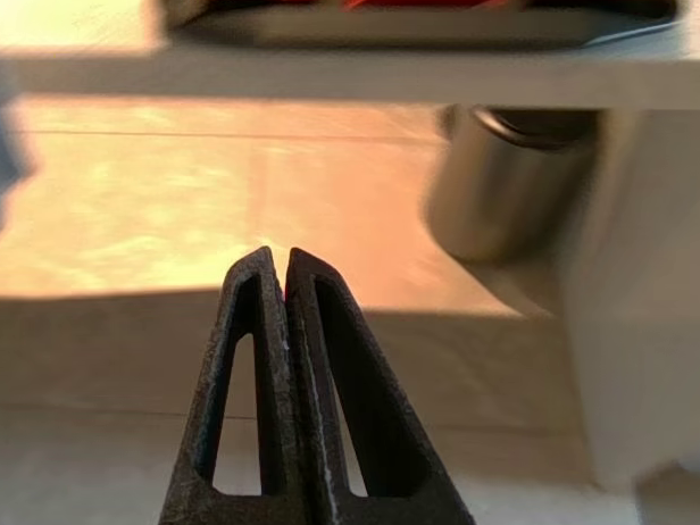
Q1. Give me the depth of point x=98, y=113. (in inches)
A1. 60.2 inches

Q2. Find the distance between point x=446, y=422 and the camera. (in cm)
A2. 130.6 centimetres

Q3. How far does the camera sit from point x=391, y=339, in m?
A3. 1.364 metres

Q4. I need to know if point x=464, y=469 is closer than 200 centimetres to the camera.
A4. yes

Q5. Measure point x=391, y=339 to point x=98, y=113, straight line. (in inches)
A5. 31.0 inches

